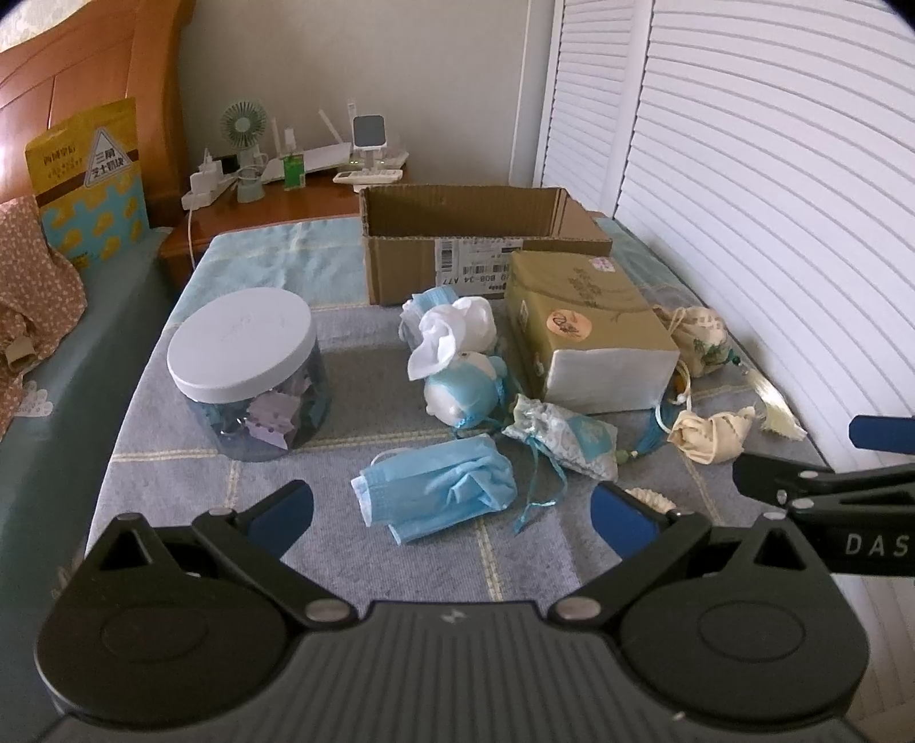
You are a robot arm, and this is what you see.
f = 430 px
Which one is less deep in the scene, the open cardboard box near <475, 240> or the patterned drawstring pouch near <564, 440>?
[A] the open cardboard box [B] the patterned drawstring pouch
B
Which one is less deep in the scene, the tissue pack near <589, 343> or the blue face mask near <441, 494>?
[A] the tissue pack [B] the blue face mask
B
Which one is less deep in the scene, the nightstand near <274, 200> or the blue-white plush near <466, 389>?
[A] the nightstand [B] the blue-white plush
B
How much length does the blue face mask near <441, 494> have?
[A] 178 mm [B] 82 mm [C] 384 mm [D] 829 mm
B
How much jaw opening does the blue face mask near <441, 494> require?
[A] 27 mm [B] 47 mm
B
